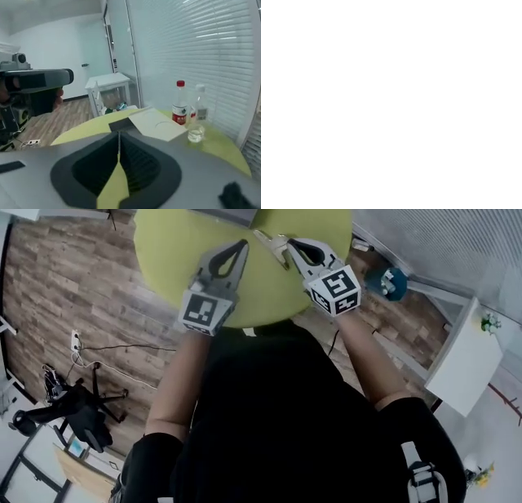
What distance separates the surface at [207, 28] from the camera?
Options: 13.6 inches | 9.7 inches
13.6 inches

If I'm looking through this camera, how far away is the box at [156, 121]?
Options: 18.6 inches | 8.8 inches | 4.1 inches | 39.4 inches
18.6 inches

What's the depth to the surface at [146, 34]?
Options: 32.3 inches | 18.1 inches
32.3 inches

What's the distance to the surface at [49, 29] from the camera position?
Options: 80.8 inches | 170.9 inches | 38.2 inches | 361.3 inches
80.8 inches

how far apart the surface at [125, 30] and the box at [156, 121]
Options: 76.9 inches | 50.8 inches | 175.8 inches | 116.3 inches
50.8 inches

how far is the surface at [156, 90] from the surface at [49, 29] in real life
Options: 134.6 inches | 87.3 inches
134.6 inches

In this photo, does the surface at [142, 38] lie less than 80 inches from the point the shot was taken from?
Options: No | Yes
Yes

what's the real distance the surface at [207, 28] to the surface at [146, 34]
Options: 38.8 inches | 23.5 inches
23.5 inches

